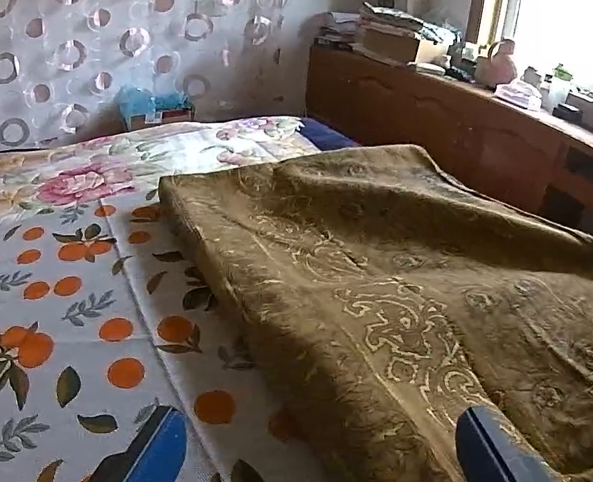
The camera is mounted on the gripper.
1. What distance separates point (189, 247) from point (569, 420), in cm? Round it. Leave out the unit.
25
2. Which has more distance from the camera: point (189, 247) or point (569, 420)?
point (189, 247)
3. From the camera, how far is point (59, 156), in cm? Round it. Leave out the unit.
118
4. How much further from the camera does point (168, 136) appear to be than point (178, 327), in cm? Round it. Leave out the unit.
109
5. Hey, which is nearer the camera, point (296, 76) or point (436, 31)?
point (436, 31)
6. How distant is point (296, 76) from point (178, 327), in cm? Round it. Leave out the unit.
225
